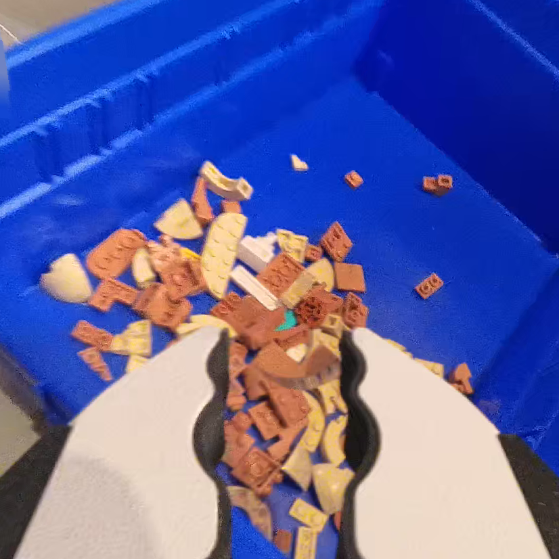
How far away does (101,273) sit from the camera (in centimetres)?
25.4

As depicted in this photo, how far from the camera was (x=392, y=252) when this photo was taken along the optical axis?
0.314m

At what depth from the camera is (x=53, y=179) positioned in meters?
0.217

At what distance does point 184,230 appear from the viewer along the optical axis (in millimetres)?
272

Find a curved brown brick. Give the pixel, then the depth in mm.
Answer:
(292, 364), 251 mm

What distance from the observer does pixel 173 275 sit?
0.843ft

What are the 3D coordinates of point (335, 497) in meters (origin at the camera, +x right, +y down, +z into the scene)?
(0.024, 0.096, 0.223)

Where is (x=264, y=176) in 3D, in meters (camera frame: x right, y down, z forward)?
(-0.008, -0.052, 0.317)

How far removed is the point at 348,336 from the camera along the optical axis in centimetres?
12.3

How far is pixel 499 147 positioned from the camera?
1.114 feet

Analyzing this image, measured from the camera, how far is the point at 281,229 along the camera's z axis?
293mm
